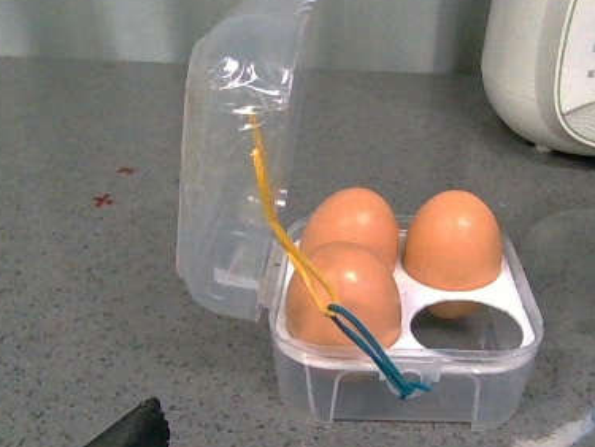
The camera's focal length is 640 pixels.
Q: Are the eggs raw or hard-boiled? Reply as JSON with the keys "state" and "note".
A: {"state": null, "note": "The photo can't show whether the eggs are raw or boiled."}
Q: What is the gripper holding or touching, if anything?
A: Nothing that can be seen.
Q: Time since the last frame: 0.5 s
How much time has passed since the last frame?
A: 0.5 s have passed since the last frame.
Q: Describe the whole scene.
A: A clear plastic egg carrier sits open on a speckled grey surface, with brown eggs inside and one empty hole in its white tray. Yellow and blue rubber bands run between its raised lid and its front edge. Part of a white appliance is at the upper right, and two small red cross marks are on the surface at the left.
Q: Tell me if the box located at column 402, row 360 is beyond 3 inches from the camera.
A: Yep.
